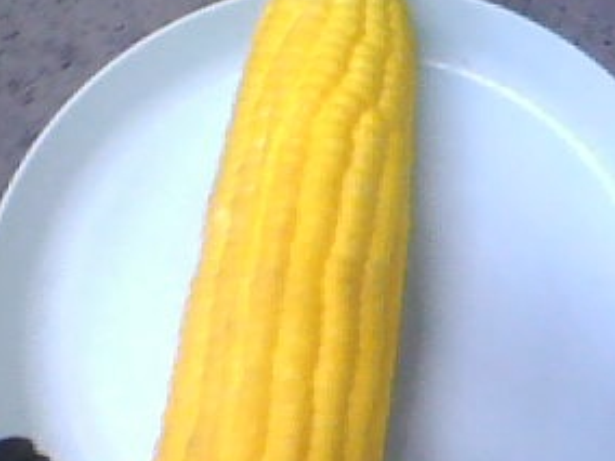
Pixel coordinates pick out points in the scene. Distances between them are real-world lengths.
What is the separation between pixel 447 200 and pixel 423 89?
1.23 inches

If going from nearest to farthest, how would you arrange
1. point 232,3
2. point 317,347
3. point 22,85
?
point 317,347, point 232,3, point 22,85

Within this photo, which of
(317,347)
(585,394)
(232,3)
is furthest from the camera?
(232,3)

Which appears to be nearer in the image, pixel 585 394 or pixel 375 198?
pixel 375 198

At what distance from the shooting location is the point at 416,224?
0.28 m

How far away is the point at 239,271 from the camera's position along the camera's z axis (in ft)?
0.75

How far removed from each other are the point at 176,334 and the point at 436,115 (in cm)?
8.9

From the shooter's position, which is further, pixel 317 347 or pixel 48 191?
pixel 48 191

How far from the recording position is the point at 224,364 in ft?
0.74

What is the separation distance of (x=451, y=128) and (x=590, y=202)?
4.1 cm

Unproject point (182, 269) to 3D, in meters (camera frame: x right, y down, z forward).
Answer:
(-0.032, 0.010, 0.277)

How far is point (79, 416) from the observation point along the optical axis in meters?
0.27

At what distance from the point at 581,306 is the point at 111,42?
14.9 cm

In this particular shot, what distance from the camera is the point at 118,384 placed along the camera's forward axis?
0.27 metres

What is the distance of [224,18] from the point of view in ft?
0.92

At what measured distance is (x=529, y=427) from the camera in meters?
0.26

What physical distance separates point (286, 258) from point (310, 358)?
0.02m

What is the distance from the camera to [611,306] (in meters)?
0.26

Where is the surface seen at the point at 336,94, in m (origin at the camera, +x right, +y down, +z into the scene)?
(0.007, -0.030, 0.237)

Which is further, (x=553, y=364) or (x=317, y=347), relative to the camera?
(x=553, y=364)

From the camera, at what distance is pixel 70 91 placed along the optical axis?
30.0 cm

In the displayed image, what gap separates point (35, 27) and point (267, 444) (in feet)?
0.50

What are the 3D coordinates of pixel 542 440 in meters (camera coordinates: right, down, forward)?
(0.057, 0.051, 0.258)
